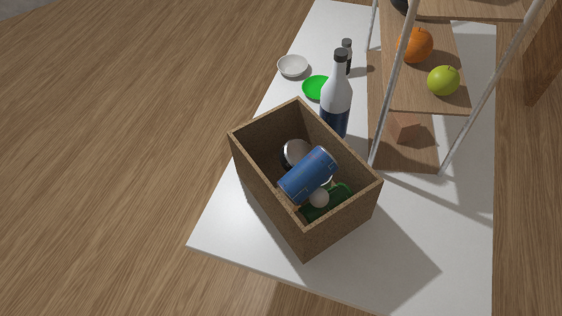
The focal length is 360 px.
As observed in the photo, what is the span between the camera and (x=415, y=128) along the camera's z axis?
0.945 metres

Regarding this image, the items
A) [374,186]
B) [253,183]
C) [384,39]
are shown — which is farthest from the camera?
[384,39]

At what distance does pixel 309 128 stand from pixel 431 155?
0.340 metres

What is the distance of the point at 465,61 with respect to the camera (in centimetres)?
117.4

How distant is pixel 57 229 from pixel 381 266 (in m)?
1.499

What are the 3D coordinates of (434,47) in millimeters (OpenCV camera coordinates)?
(374, -267, 870)

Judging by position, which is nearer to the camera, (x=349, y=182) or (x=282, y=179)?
(x=282, y=179)

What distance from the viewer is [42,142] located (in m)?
1.944

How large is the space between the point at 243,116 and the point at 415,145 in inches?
46.61

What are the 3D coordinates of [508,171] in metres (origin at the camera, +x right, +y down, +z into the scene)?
(1.086, 0.064, 1.711)

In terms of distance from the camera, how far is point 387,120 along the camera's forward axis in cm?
102.9

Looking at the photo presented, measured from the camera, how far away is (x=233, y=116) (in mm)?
1994

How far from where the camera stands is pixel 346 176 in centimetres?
84.2

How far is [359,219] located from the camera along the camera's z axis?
2.646 ft

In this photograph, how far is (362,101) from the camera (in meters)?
1.087

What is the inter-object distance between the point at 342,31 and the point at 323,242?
2.741 ft

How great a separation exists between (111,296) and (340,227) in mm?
1132

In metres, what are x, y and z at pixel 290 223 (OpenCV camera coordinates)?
(0.019, 0.131, 0.713)

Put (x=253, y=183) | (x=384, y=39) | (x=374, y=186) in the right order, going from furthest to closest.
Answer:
1. (x=384, y=39)
2. (x=253, y=183)
3. (x=374, y=186)

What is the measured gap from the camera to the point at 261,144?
0.911m

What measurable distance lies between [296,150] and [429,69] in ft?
1.181

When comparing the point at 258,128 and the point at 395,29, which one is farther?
the point at 395,29

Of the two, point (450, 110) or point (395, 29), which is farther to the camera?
point (395, 29)
